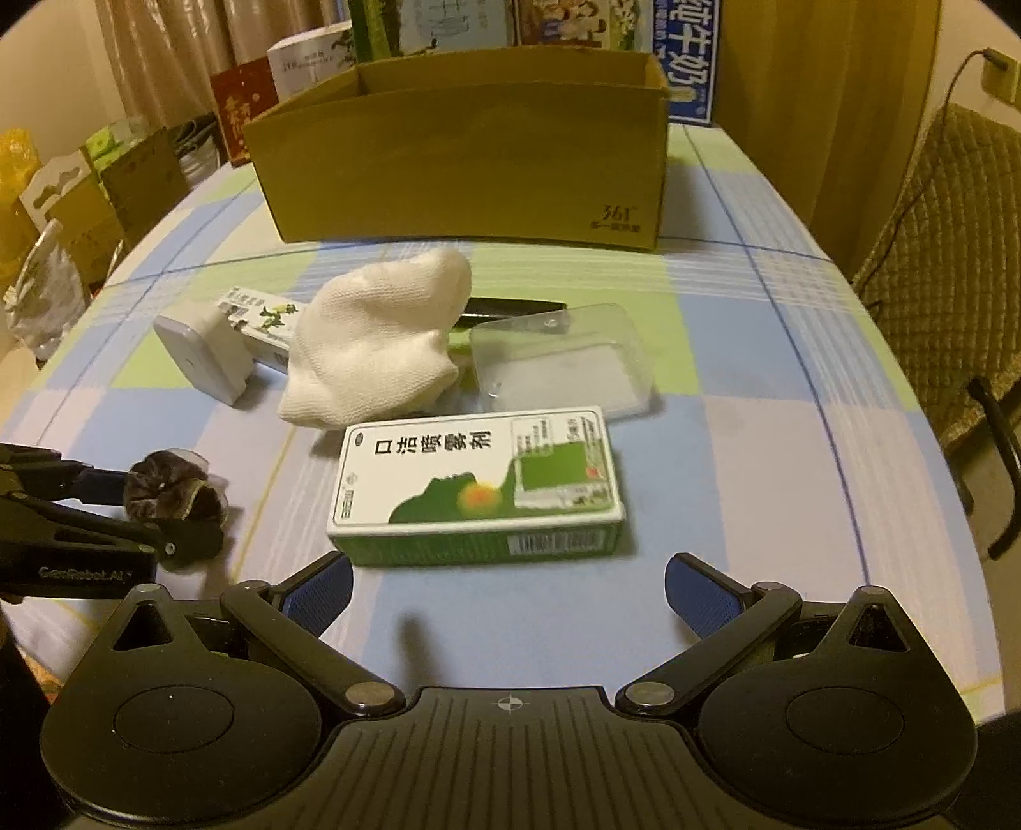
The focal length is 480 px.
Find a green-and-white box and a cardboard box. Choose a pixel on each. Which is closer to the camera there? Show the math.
Green-and-white box: pixel (501, 485), depth ≈ 18.6 cm
Cardboard box: pixel (522, 142), depth ≈ 28.0 cm
Compare the depths: 18.6 < 28.0
Closer: green-and-white box
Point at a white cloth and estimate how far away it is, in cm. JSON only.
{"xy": [370, 338], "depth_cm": 21.4}
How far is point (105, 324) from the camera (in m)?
0.365
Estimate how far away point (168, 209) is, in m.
1.028
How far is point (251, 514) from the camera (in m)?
0.220
